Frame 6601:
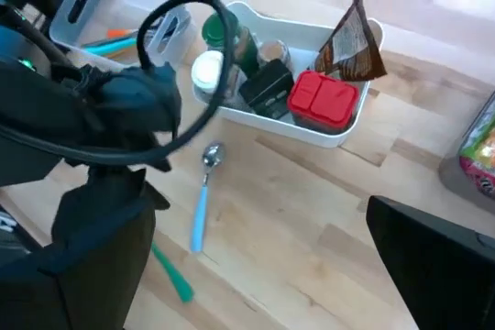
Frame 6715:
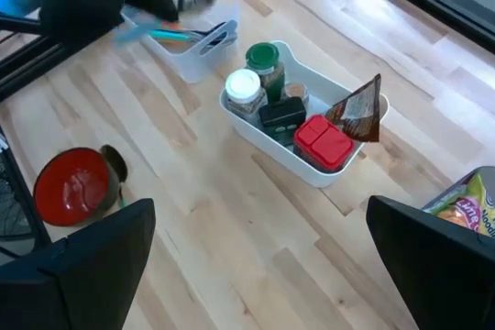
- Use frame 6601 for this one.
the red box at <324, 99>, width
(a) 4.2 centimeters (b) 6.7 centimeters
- (b)
